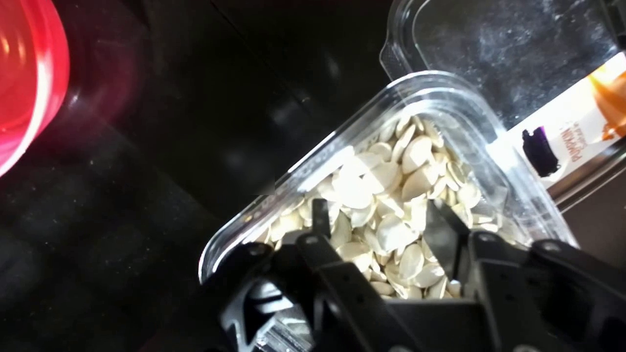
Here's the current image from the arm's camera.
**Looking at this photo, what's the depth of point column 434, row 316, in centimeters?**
9.1 cm

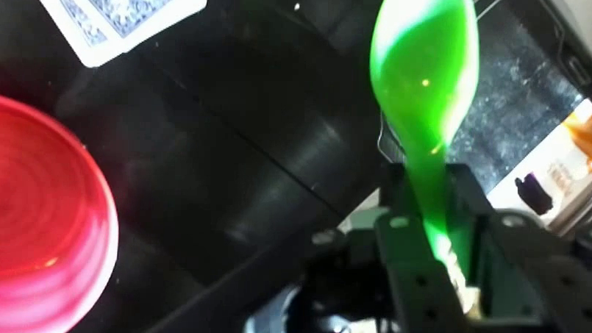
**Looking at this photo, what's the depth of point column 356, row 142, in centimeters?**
30.7 cm

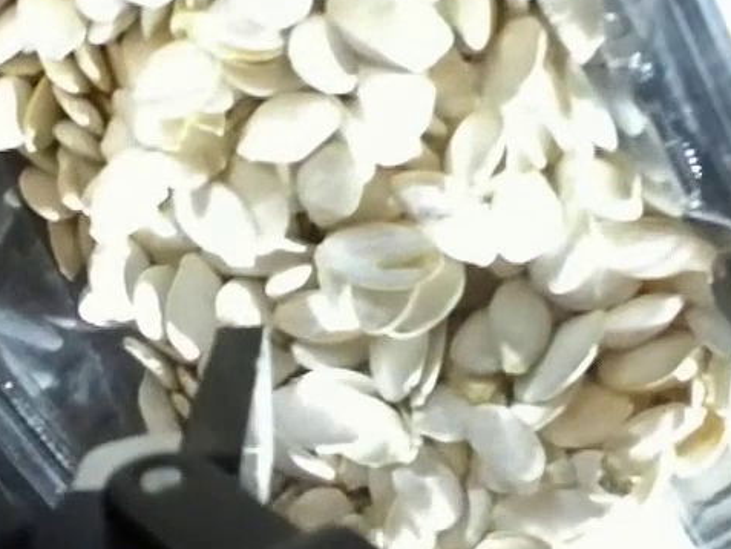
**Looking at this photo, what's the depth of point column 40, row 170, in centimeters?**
20.8 cm

